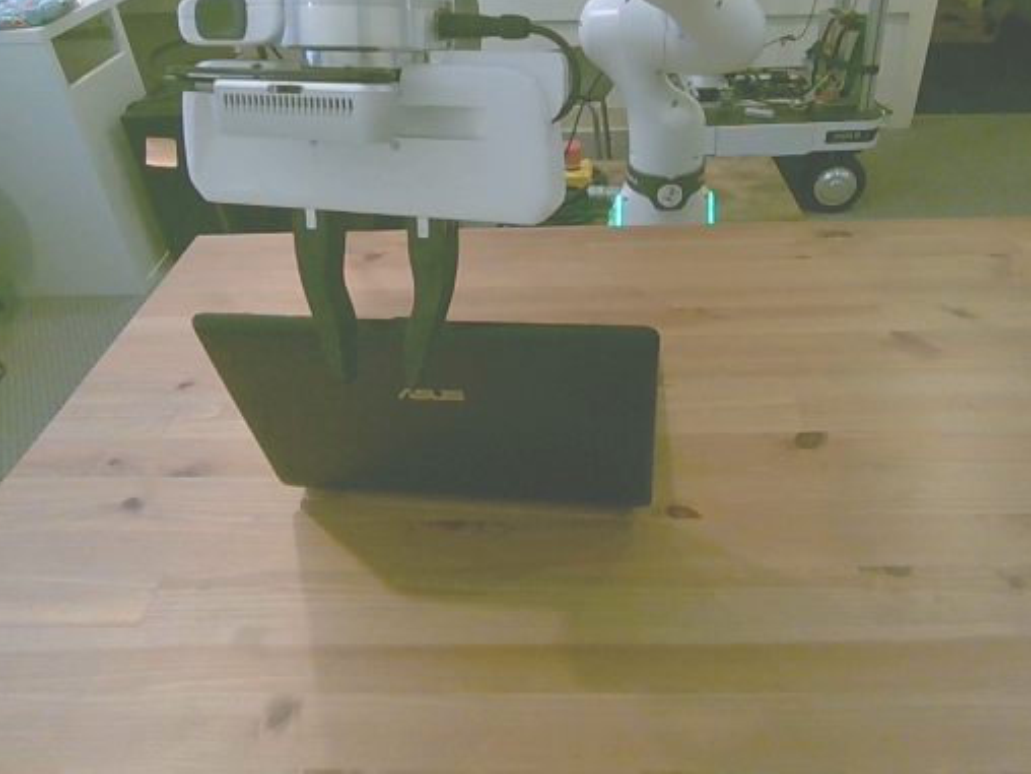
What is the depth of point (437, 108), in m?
0.37
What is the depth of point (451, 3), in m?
0.37
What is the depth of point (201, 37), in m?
0.38
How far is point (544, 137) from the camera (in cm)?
35.9
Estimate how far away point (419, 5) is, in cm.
35.4
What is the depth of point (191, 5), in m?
0.37
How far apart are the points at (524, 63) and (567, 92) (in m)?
0.03
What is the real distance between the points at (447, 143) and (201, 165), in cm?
13.8
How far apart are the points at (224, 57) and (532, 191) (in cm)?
16.3
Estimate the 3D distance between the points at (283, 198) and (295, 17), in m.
0.10
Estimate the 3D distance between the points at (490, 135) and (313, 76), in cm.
8.7
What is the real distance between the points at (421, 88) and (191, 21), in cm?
11.4
